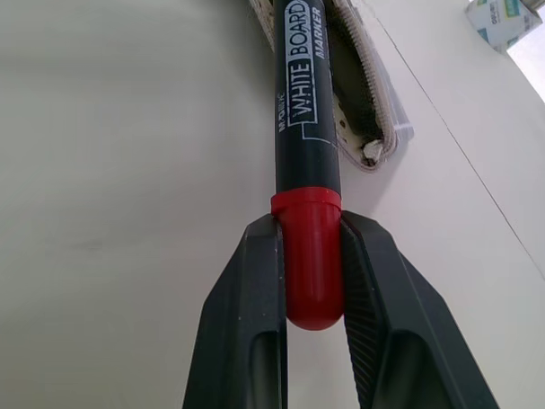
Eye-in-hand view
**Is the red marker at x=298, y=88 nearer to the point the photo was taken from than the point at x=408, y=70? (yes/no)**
yes

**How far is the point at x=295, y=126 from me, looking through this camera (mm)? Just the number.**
99

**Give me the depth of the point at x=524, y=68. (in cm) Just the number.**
57.3

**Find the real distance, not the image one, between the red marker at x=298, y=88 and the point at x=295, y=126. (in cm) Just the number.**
1.3

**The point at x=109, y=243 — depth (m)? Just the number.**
0.111

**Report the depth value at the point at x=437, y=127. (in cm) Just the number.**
31.2

